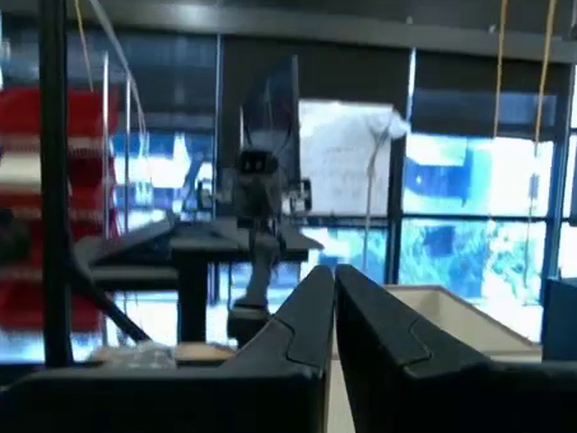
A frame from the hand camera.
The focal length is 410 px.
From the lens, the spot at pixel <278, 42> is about 3607mm away.
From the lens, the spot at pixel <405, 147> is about 3726mm away.
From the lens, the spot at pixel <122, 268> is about 1214mm away.
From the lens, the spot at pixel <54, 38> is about 712mm away.
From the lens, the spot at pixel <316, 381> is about 38mm away.
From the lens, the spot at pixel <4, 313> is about 2411mm away.
